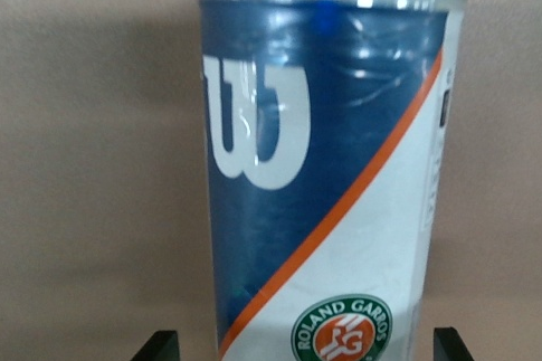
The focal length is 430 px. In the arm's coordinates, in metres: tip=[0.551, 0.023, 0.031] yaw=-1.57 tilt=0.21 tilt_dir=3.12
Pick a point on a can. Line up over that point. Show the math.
Can: at (323, 189)
Spot straight below the gripper: (306, 336)
Offset right in the picture ≈ 0.008 m
Offset up in the picture ≈ 0.072 m
Picture right, in the arm's axes = (cos(yaw), sin(yaw)) = (cos(-1.57), sin(-1.57)) = (0.001, -1.000)
Picture up, in the arm's axes = (-sin(yaw), cos(yaw)) = (1.000, 0.001)
Move = offset right * picture right + offset up * picture up = 0.008 * (0.001, -1.000) + 0.072 * (1.000, 0.001) = (0.072, -0.008) m
Goal = tip + move = (0.551, 0.023) + (0.072, -0.008) = (0.623, 0.015) m
Distance to move = sqrt(0.072^2 + (-0.008)^2) = 0.072 m
Lined up before the move (within 0.02 m)? 0.072 >= 0.02, so no
